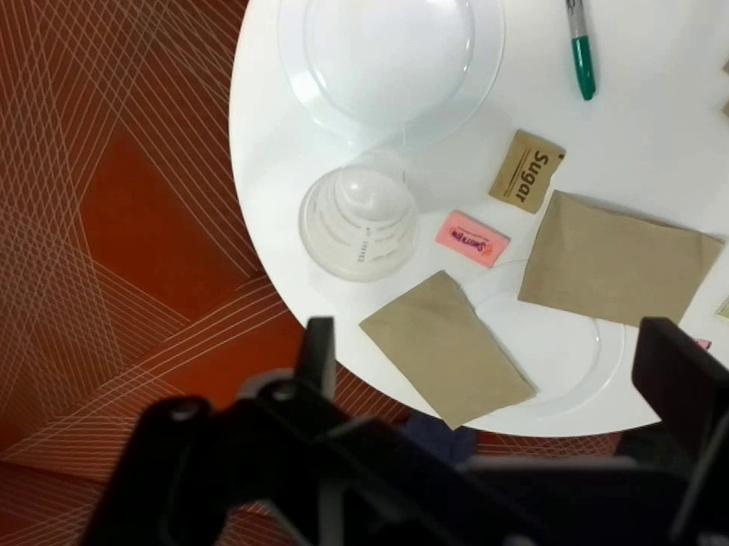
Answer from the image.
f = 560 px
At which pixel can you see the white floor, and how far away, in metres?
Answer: can't see any white floor
Check whether the camera can see a brown sugar packet. Return a boolean.
Answer: true
